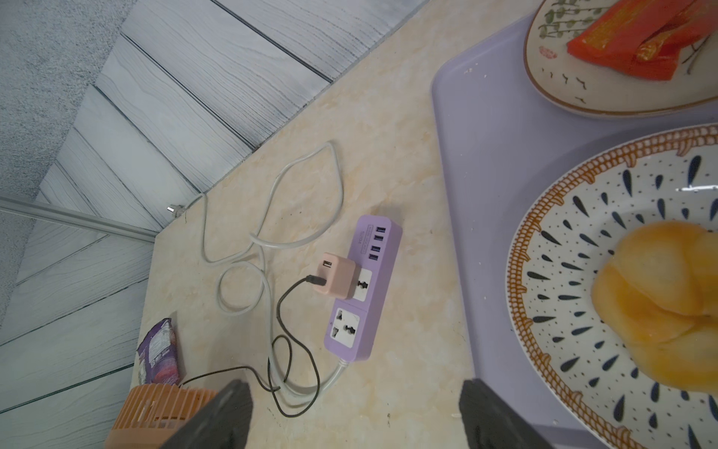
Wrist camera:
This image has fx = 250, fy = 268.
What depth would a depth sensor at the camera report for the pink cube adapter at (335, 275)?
Roughly 28.0 cm.
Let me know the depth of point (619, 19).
Roughly 22.4 cm.
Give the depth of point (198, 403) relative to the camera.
Roughly 33.3 cm.
